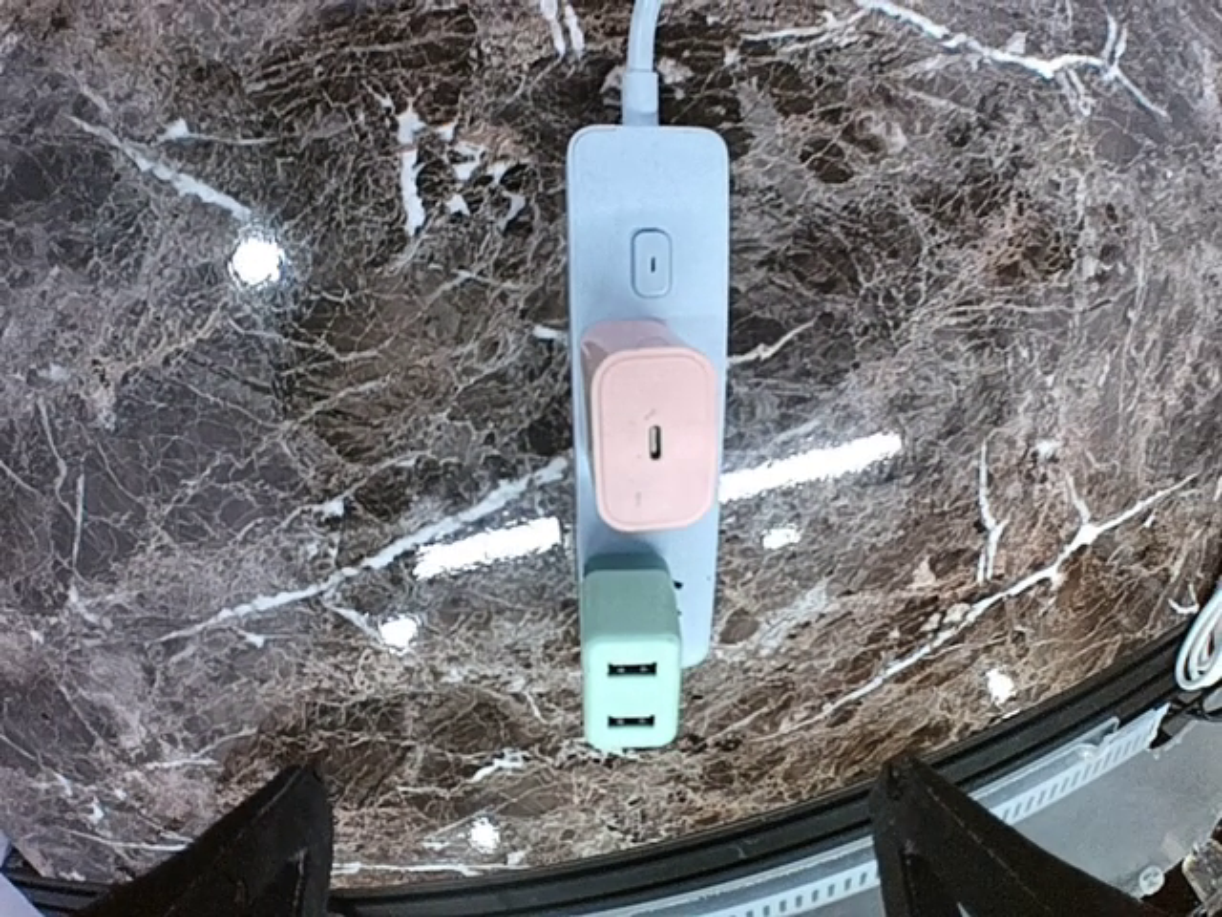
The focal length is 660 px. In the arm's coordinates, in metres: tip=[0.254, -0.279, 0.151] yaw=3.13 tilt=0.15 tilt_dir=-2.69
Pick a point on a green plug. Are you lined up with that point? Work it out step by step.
Green plug: at (632, 665)
Spot straight below the gripper: (549, 484)
Error right in the picture ≈ 0.015 m
Error up in the picture ≈ -0.023 m
Picture right, in the arm's axes = (cos(yaw), sin(yaw)) = (cos(3.13), sin(3.13)) = (-1.000, 0.012)
Picture up, in the arm's axes = (-sin(yaw), cos(yaw)) = (-0.012, -1.000)
Move = error right * picture right + error up * picture up = 0.015 * (-1.000, 0.012) + (-0.023) * (-0.012, -1.000) = (-0.015, 0.023) m
Target = tip + move = (0.254, -0.279) + (-0.015, 0.023) = (0.239, -0.256) m
Length of the move = sqrt((-0.015)^2 + 0.023^2) = 0.027 m
Lined up (within 0.02 m)? 0.027 >= 0.02, so no
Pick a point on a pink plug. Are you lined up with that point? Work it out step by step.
Pink plug: at (650, 446)
Spot straight below the gripper: (549, 484)
Error right in the picture ≈ 0.019 m
Error up in the picture ≈ 0.035 m
Picture right, in the arm's axes = (cos(yaw), sin(yaw)) = (cos(3.13), sin(3.13)) = (-1.000, 0.012)
Picture up, in the arm's axes = (-sin(yaw), cos(yaw)) = (-0.012, -1.000)
Move = error right * picture right + error up * picture up = 0.019 * (-1.000, 0.012) + 0.035 * (-0.012, -1.000) = (-0.019, -0.035) m
Target = tip + move = (0.254, -0.279) + (-0.019, -0.035) = (0.235, -0.314) m
Length of the move = sqrt((-0.019)^2 + (-0.035)^2) = 0.040 m
Lined up (within 0.02 m)? 0.040 >= 0.02, so no
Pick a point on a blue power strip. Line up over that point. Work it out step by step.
Blue power strip: at (650, 182)
Spot straight below the gripper: (549, 484)
Error right in the picture ≈ 0.028 m
Error up in the picture ≈ 0.095 m
Picture right, in the arm's axes = (cos(yaw), sin(yaw)) = (cos(3.13), sin(3.13)) = (-1.000, 0.012)
Picture up, in the arm's axes = (-sin(yaw), cos(yaw)) = (-0.012, -1.000)
Move = error right * picture right + error up * picture up = 0.028 * (-1.000, 0.012) + 0.095 * (-0.012, -1.000) = (-0.029, -0.095) m
Target = tip + move = (0.254, -0.279) + (-0.029, -0.095) = (0.225, -0.374) m
Length of the move = sqrt((-0.029)^2 + (-0.095)^2) = 0.099 m
Lined up before moving (within 0.02 m)? 0.099 >= 0.02, so no
